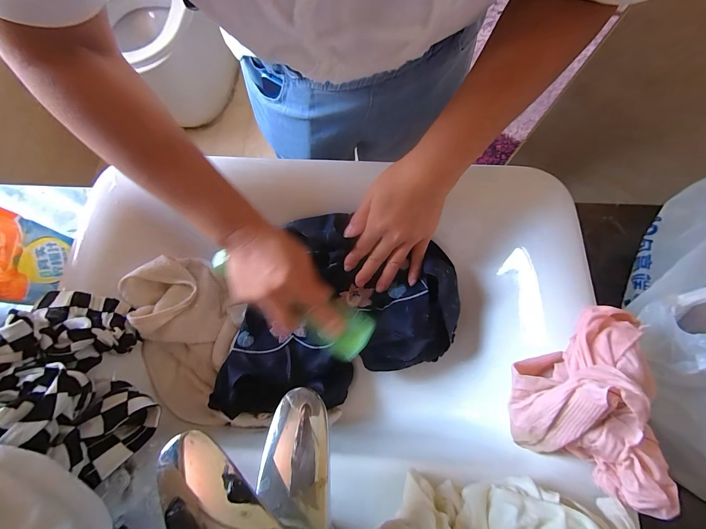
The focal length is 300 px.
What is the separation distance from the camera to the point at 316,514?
7.15 inches

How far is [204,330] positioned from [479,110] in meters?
0.377

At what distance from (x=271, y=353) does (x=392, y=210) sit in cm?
22.1

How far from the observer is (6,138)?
3.116 ft

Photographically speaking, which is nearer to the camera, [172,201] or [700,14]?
[172,201]

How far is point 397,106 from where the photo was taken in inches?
15.54

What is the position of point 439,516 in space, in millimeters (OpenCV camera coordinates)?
(62, 181, 218)

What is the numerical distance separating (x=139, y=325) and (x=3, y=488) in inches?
6.14

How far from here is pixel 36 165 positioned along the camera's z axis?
101.5 cm

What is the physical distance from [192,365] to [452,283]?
1.046 ft

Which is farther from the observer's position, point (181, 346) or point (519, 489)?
point (181, 346)

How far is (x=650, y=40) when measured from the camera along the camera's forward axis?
1.367 feet

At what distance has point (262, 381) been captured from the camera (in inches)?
13.87

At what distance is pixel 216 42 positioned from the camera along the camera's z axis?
1.266 metres

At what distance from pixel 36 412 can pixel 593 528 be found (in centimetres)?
39.6

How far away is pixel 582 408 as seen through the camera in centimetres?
22.9

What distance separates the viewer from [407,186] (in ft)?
0.956

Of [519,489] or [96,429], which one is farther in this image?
[96,429]

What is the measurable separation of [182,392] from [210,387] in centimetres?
3.0

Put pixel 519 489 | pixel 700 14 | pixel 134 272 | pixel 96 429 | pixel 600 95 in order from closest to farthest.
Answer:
pixel 519 489
pixel 96 429
pixel 134 272
pixel 700 14
pixel 600 95

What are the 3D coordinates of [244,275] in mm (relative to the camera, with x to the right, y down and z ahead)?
(-109, 11, 303)

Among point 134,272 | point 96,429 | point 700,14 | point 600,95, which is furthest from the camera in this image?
point 600,95

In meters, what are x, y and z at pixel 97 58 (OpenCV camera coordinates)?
(-0.199, -0.160, 0.236)
